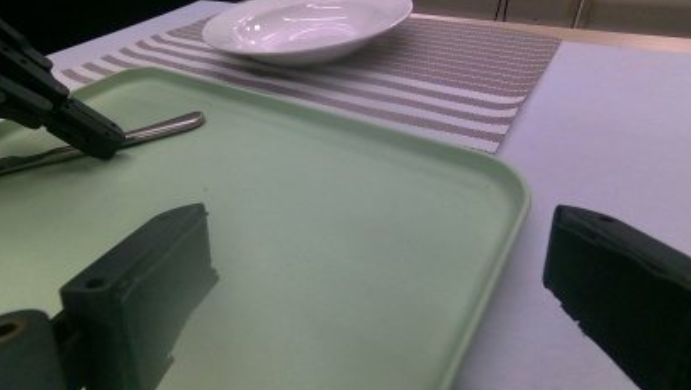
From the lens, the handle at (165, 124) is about 26.9 cm away.
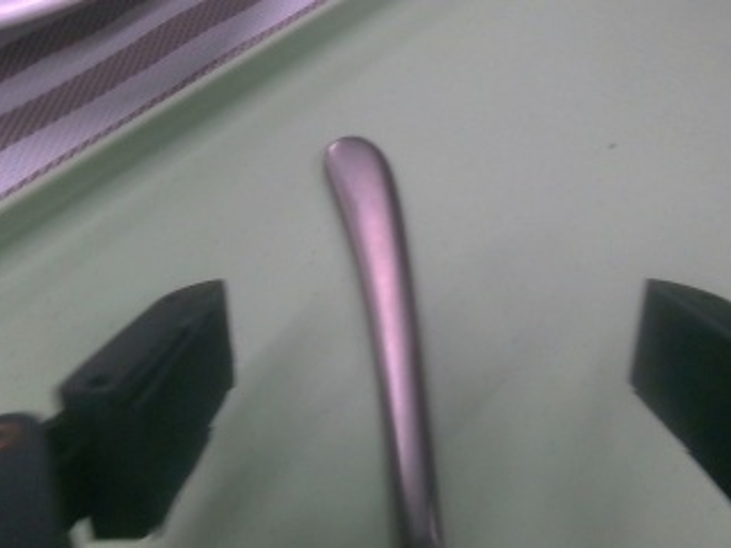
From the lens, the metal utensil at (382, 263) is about 13.7 cm away.
